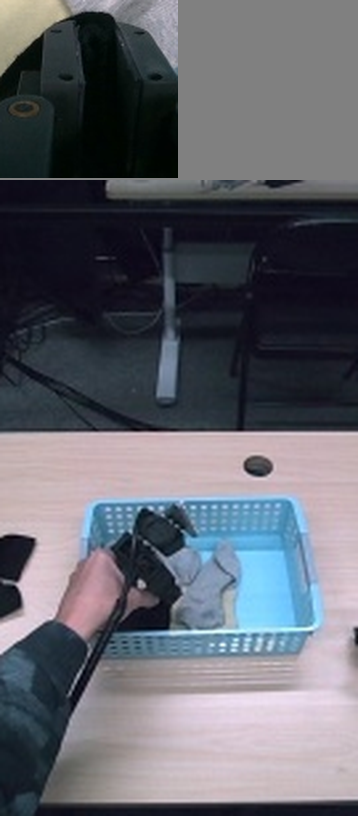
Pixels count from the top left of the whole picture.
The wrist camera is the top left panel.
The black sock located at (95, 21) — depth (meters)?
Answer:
0.124 m
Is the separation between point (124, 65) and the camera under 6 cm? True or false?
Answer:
False
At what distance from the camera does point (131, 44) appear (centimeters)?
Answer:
9.9 cm
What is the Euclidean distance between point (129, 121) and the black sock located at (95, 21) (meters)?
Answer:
0.047 m
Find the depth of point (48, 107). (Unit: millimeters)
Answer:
77 mm
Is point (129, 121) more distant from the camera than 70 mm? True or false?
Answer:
True
